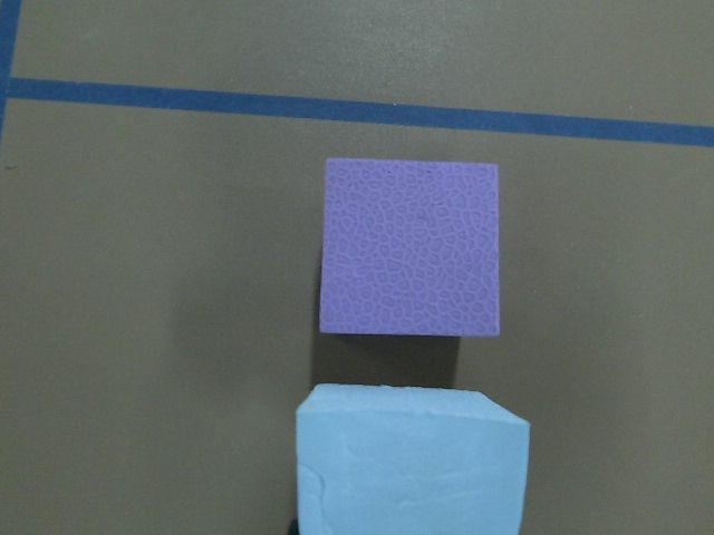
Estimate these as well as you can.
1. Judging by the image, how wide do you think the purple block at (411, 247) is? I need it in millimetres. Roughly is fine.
roughly 61 mm
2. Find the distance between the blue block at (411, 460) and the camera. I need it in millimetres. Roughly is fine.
roughly 136 mm
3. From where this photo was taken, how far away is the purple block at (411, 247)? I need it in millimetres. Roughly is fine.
roughly 177 mm
